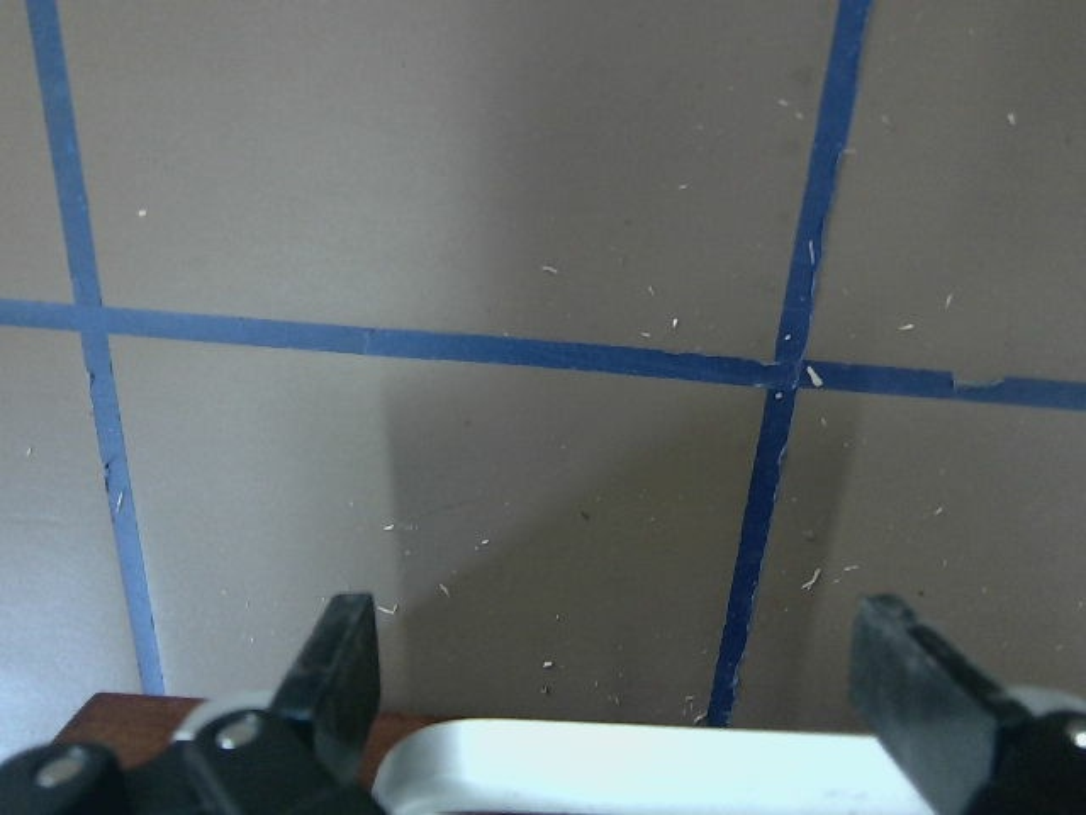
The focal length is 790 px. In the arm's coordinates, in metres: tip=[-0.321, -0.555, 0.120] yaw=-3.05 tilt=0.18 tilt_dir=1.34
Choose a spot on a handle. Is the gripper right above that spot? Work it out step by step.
Handle: pixel (679, 766)
Going straight down, the gripper lands at: (616, 389)
Gap right in the picture ≈ 0.015 m
Gap up in the picture ≈ -0.036 m
Picture right, in the arm's axes = (cos(yaw), sin(yaw)) = (cos(-3.05), sin(-3.05)) = (-0.996, -0.091)
Picture up, in the arm's axes = (-sin(yaw), cos(yaw)) = (0.091, -0.996)
Move = gap right × picture right + gap up × picture up = 0.015 × (-0.996, -0.091) + (-0.036) × (0.091, -0.996) = (-0.018, 0.034) m
New position = tip + move = (-0.321, -0.555) + (-0.018, 0.034) = (-0.339, -0.521) m
Length of the move = √((-0.018)² + 0.034²) = 0.038 m
Lined up (within 0.02 m)? 0.038 ≥ 0.02, so no
